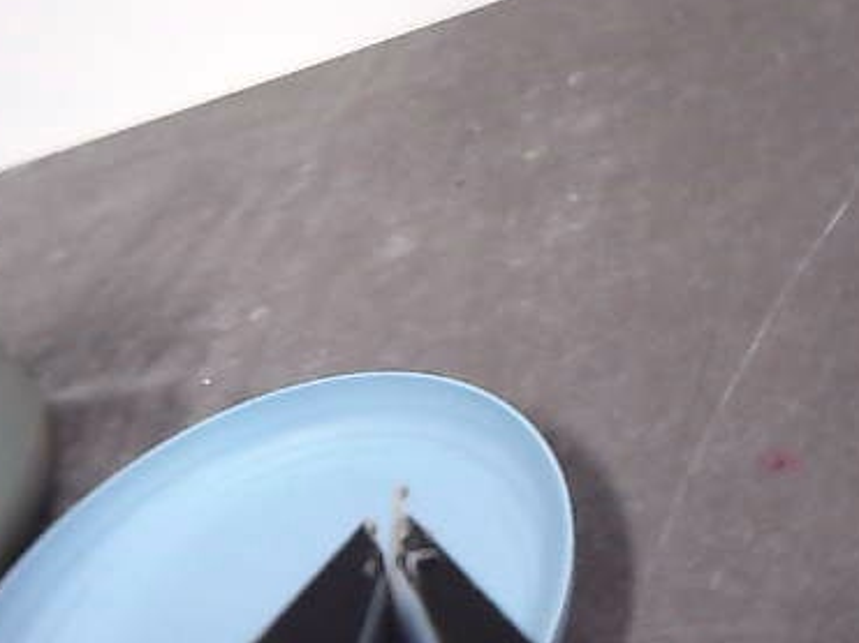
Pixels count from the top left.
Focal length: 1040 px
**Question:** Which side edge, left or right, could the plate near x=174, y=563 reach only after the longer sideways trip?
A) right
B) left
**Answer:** A) right

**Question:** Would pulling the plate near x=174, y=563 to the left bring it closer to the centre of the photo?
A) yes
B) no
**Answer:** B) no

